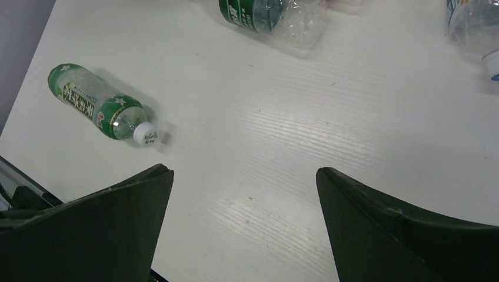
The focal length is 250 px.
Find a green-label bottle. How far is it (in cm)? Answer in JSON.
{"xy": [115, 111], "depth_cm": 33.1}
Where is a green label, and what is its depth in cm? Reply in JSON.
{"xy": [234, 16], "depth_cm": 30.7}
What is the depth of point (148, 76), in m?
0.40
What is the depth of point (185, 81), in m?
0.37
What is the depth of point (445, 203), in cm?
23.2
